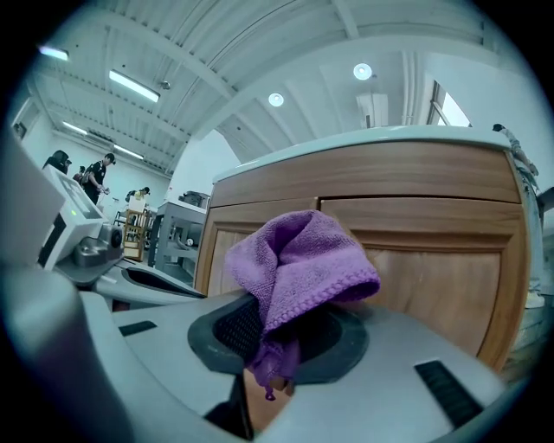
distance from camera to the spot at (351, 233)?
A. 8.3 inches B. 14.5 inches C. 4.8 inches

C.

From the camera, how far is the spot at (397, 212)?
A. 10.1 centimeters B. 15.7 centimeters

A.

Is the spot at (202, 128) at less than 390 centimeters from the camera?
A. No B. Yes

B.

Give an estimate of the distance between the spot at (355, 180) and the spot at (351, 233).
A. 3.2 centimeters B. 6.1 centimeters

B.

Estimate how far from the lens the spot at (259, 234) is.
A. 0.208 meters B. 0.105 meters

B.

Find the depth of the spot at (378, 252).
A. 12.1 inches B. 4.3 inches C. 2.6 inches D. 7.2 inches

B.

